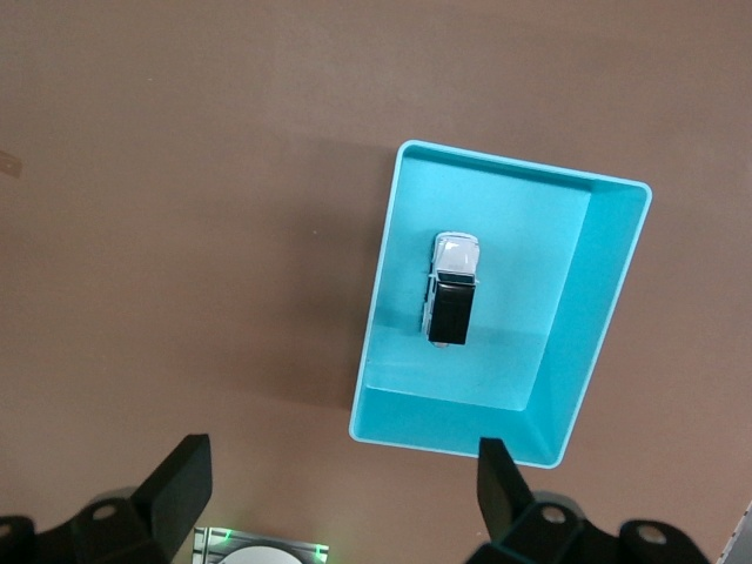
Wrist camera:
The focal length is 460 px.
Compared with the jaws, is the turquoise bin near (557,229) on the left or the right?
right

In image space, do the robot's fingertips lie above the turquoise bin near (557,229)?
no

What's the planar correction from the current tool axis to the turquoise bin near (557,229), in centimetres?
22.3 right; 8.0 up

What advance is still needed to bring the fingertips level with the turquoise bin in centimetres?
37.5

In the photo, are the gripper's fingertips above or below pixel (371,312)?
below

